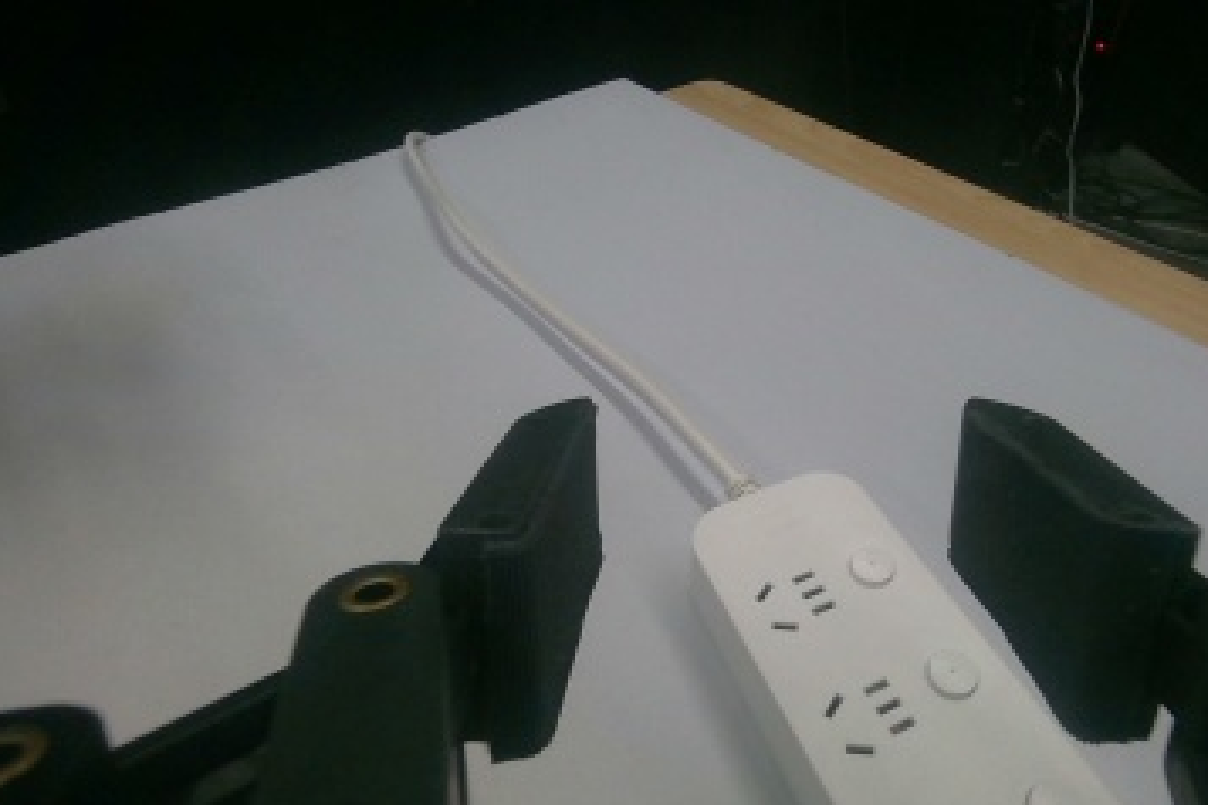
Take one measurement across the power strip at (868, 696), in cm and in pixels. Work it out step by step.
Physical size ≈ 7.3 cm
Edge pixels: (781, 770), (966, 615)
Size in pixels = √((966 − 781)² + (770 − 615)²) = 241 px
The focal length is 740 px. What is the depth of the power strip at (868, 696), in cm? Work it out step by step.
Depth = focal length × physical size / size in pixels = 740 × 7.3 / 241 = 22.4 cm
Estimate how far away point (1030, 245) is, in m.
0.470
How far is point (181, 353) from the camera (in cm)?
37.9
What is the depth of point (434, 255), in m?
0.447
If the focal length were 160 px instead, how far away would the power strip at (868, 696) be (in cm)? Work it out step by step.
Depth = focal length × physical size / size in pixels = 160 × 7.3 / 241 = 4.8 cm
